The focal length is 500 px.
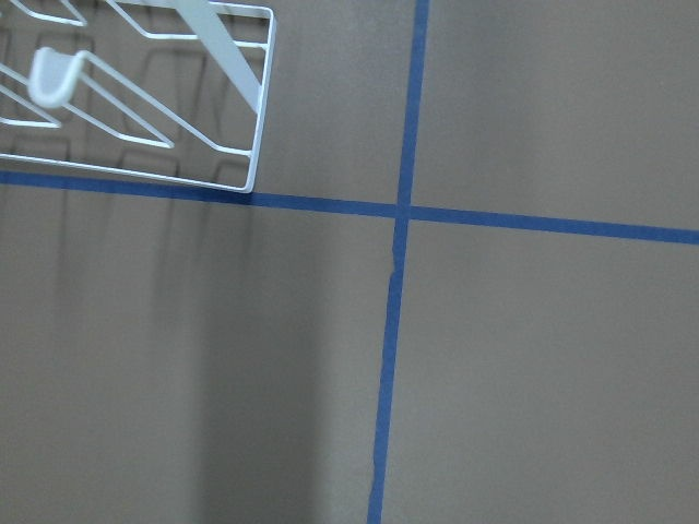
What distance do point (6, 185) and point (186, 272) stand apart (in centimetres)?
15.3

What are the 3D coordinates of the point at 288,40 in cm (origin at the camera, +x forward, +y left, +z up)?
(36.6, 4.5, 15.9)

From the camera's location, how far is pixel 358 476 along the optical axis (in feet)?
1.19

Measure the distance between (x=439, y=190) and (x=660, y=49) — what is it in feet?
0.60

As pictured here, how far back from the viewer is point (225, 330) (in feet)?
1.21

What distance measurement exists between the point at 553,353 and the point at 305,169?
0.22m

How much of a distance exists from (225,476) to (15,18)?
373 millimetres

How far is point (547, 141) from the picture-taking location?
14.12 inches

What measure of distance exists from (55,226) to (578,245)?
1.253ft

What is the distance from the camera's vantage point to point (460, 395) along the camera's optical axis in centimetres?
36.0

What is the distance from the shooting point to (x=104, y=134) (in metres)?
0.37

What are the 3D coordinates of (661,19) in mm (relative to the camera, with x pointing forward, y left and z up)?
(355, -220, 171)

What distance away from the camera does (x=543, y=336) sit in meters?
0.36

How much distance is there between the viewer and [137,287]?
372mm

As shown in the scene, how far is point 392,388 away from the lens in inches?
14.26

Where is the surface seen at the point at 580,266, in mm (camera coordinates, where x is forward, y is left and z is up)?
(356, -162, -5)

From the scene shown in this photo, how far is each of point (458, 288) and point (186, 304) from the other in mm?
198

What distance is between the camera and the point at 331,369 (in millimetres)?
364
